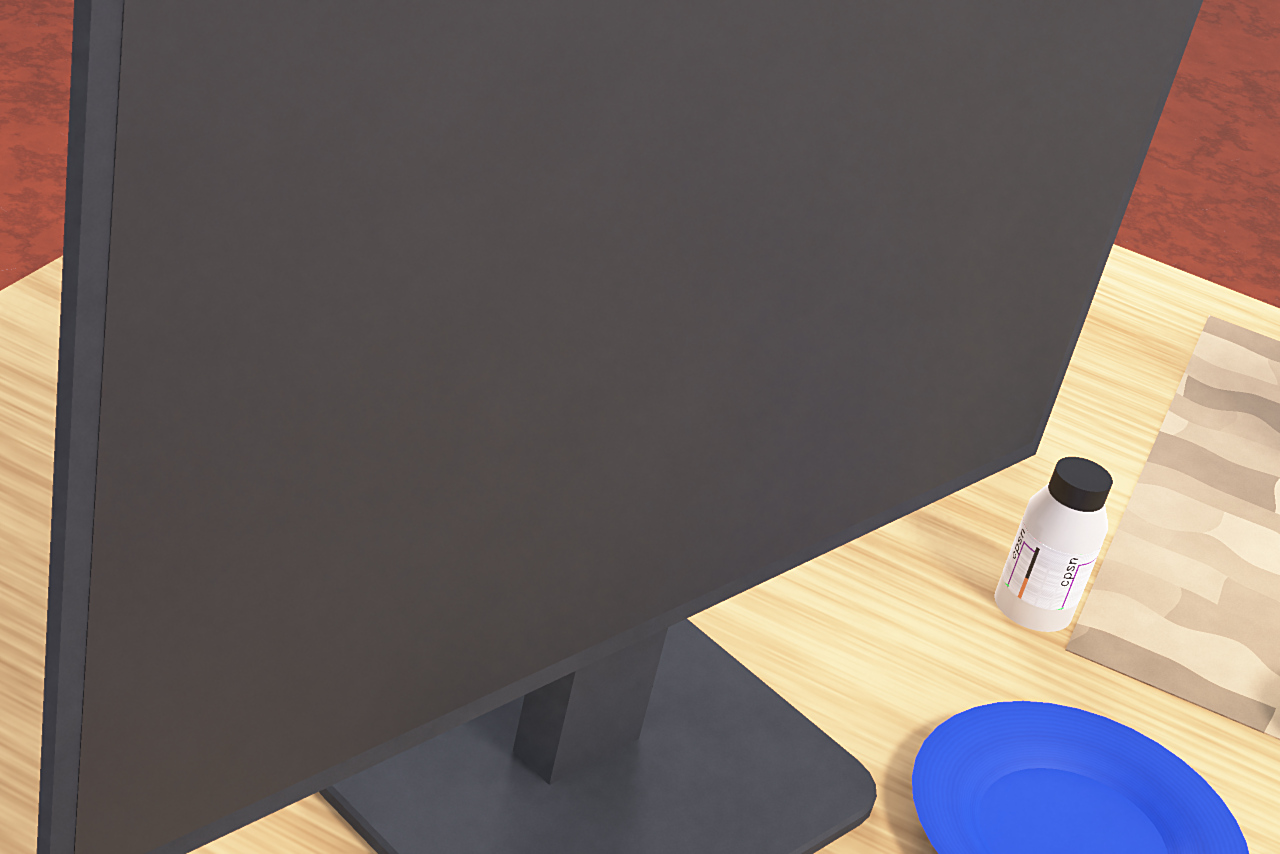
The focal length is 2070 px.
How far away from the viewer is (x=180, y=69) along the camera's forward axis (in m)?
0.541

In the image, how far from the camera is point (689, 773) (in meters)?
0.931

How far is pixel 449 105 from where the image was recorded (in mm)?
619

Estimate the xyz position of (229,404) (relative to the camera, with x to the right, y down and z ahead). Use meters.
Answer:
(-0.123, -0.007, 0.622)

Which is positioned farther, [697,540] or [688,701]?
[688,701]

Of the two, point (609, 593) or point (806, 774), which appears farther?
point (806, 774)

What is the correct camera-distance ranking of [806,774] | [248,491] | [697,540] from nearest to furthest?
[248,491] → [697,540] → [806,774]

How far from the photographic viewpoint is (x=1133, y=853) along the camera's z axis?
953 mm

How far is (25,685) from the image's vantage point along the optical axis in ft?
2.984

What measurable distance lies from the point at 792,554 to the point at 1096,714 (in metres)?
0.195

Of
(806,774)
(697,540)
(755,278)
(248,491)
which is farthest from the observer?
(806,774)

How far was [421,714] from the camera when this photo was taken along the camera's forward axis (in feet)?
2.581

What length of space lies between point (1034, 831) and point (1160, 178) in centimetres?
243.4

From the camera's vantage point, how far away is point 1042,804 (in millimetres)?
968

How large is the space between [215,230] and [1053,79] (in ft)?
1.364

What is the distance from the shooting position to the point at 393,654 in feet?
2.469

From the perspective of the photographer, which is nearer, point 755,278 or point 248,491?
point 248,491

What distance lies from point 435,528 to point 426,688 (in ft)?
0.266

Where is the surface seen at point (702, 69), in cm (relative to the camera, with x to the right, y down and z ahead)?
(2.1, -12.0, 69.5)

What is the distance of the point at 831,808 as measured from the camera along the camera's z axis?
3.050 ft

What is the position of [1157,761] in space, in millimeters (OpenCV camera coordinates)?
(249, 161, 996)

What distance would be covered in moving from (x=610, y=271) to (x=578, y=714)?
24.8 cm

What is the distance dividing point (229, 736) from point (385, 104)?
0.780ft
